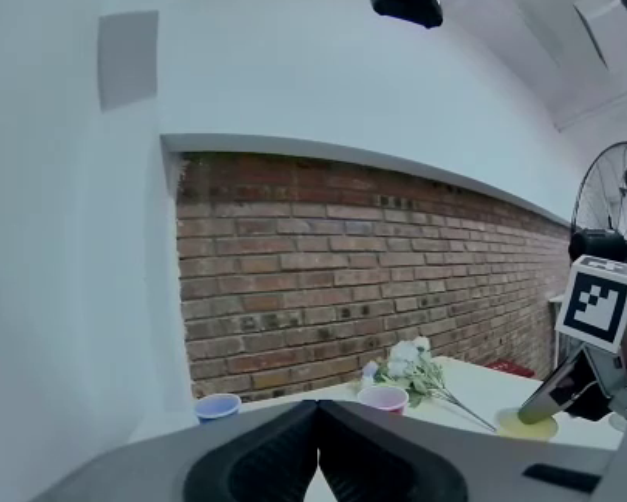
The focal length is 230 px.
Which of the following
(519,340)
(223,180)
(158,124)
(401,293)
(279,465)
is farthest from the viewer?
(519,340)

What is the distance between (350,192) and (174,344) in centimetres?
75.6

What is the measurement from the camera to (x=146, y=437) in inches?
10.59

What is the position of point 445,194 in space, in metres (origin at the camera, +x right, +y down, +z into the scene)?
(0.639, -0.291, 1.059)

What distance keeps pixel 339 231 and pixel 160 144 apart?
0.602 meters

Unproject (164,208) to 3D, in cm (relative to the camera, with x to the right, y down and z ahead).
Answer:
(-40.5, -12.7, 58.3)

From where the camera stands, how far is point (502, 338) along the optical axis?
1.073 metres

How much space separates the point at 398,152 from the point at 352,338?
0.667 metres

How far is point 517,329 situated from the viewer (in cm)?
115.5

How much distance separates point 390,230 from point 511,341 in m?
1.134

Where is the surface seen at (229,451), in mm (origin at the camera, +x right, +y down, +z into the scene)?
(-27, 61, 54)

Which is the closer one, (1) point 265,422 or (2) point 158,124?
(1) point 265,422

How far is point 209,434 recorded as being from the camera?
0.064 metres

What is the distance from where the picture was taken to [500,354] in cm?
105.2

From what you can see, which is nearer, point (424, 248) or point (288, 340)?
point (288, 340)

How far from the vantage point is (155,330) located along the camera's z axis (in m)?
0.420

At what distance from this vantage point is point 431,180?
103.9cm

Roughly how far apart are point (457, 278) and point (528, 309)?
0.896 meters

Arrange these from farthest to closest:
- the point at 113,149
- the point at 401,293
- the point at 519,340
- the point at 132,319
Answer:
the point at 519,340 → the point at 401,293 → the point at 113,149 → the point at 132,319

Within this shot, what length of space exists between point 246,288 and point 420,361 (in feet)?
1.656

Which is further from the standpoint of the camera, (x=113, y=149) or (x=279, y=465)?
(x=113, y=149)

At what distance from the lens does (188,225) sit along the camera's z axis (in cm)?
64.8

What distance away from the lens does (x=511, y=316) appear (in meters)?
1.140
